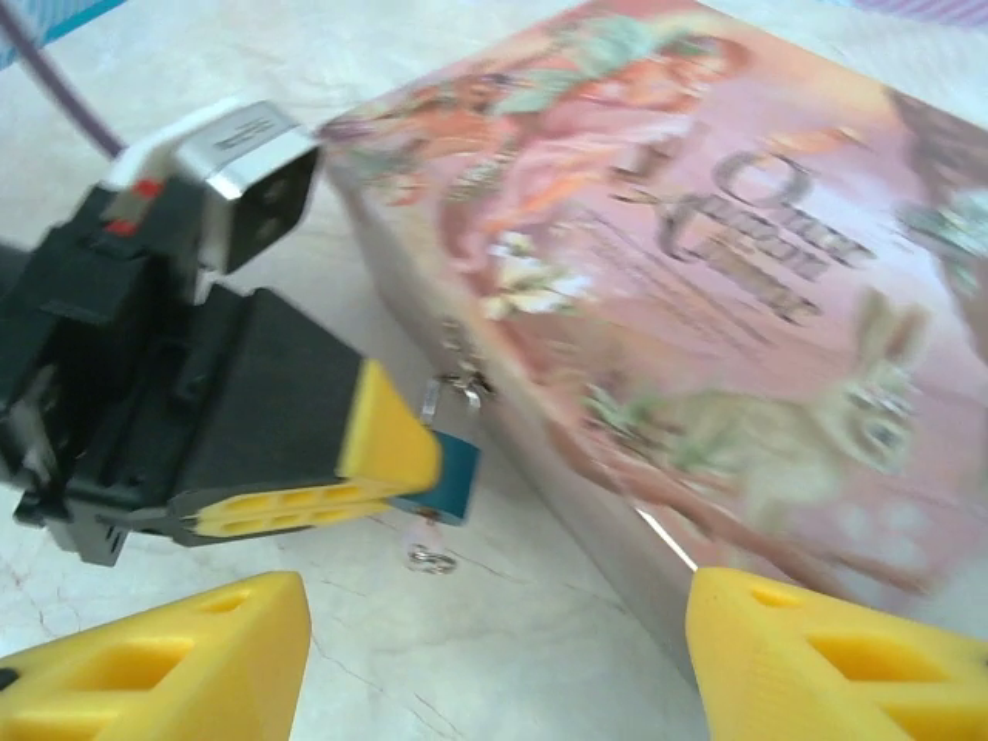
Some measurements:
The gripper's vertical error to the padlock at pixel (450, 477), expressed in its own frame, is 37 mm down.
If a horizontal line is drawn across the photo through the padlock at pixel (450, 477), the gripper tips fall below it.
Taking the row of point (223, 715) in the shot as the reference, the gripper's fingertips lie above it.
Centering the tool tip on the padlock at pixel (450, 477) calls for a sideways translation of 13 mm to the left.
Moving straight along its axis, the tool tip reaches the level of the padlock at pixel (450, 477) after 83 mm.
